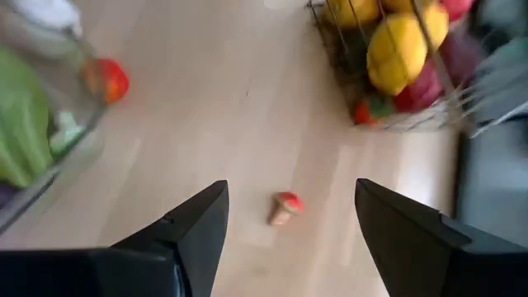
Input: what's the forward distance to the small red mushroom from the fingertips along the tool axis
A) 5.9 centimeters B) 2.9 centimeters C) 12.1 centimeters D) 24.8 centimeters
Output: C
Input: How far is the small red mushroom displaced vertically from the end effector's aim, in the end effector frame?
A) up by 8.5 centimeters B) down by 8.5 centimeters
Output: B
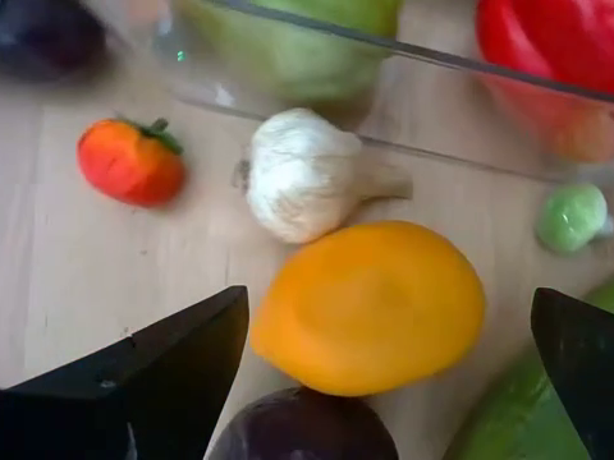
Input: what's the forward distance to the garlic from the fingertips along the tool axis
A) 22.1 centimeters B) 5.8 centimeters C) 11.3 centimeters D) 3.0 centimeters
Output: D
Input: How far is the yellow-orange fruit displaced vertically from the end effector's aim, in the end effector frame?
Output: down by 0.4 centimeters
